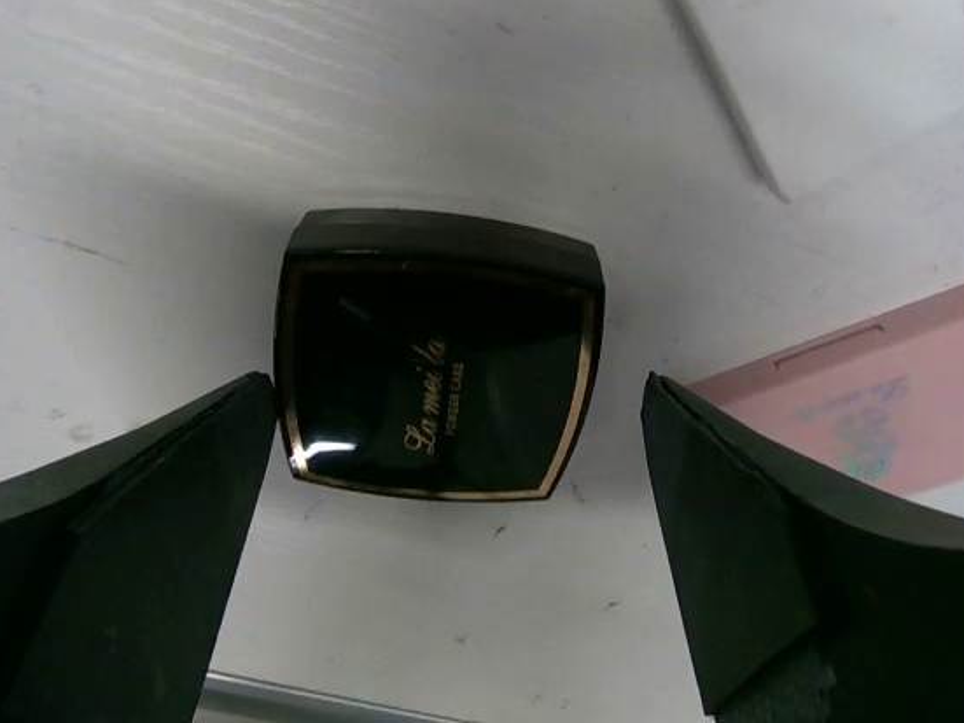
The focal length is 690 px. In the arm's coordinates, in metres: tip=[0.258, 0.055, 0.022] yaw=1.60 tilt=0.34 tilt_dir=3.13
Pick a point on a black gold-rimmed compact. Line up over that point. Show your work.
Black gold-rimmed compact: pixel (438, 333)
Where the gripper would land: (457, 389)
Offset right in the picture ≈ -0.004 m
Offset up in the picture ≈ 0.017 m
Picture right, in the arm's axes = (cos(yaw), sin(yaw)) = (cos(1.60), sin(1.60)) = (-0.029, 1.000)
Picture up, in the arm's axes = (-sin(yaw), cos(yaw)) = (-1.000, -0.029)
Move = offset right × picture right + offset up × picture up = -0.004 × (-0.029, 1.000) + 0.017 × (-1.000, -0.029) = (-0.017, -0.004) m
Goal = tip + move = (0.258, 0.055) + (-0.017, -0.004) = (0.241, 0.051) m
Distance to move = √((-0.017)² + (-0.004)²) = 0.017 m
Lined up already (within 0.02 m)? 0.017 < 0.02, so yes
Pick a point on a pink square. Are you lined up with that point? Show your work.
Pink square: pixel (903, 400)
Where the gripper would land: (457, 389)
Offset right in the picture ≈ 0.105 m
Offset up in the picture ≈ -0.008 m
Picture right, in the arm's axes = (cos(yaw), sin(yaw)) = (cos(1.60), sin(1.60)) = (-0.029, 1.000)
Picture up, in the arm's axes = (-sin(yaw), cos(yaw)) = (-1.000, -0.029)
Move = offset right × picture right + offset up × picture up = 0.105 × (-0.029, 1.000) + (-0.008) × (-1.000, -0.029) = (0.005, 0.105) m
Goal = tip + move = (0.258, 0.055) + (0.005, 0.105) = (0.263, 0.160) m
Distance to move = √(0.005² + 0.105²) = 0.105 m
Lined up (within 0.02 m)? 0.105 ≥ 0.02, so no
